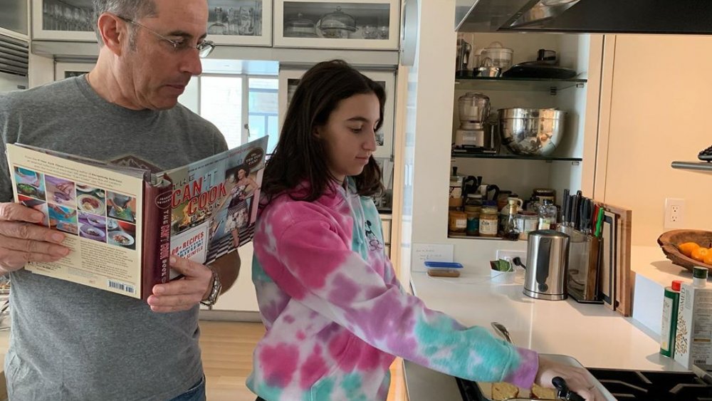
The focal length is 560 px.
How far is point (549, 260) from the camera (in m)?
1.712
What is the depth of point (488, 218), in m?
2.078
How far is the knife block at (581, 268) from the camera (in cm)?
170.5
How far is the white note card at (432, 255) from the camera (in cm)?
205.9
